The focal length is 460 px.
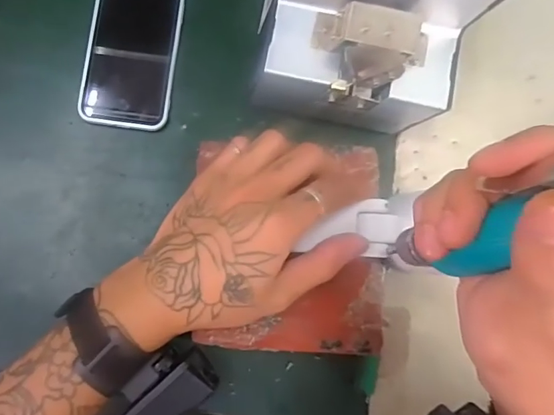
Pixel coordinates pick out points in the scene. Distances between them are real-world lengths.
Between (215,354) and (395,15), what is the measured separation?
0.859ft

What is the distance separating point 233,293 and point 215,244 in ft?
0.099

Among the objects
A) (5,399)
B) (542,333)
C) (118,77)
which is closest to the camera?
(542,333)

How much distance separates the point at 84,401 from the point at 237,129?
233mm

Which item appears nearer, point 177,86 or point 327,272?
point 327,272

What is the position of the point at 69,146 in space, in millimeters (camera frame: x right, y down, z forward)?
(-170, -50, 346)

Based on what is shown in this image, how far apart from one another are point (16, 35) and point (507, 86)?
41.2cm

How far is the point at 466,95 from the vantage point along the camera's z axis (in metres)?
0.413

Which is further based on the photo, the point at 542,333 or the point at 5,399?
the point at 5,399

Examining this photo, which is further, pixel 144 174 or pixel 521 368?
pixel 144 174

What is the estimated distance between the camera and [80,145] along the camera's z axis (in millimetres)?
347

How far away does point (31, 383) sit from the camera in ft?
0.839

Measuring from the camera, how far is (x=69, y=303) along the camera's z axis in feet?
0.913

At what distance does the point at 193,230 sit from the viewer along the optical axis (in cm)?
27.9

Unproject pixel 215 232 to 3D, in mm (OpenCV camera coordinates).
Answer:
(-38, 14, 272)

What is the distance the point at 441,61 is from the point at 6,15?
33.8cm

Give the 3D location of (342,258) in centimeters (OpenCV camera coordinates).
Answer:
(3.7, 3.0, 30.5)

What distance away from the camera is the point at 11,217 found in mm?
330

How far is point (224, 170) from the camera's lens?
295 millimetres

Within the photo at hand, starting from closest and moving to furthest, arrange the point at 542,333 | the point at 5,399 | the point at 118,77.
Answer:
the point at 542,333
the point at 5,399
the point at 118,77

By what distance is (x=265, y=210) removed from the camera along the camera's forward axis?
0.269 meters

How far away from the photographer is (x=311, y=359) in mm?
373

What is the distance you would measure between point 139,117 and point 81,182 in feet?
0.231
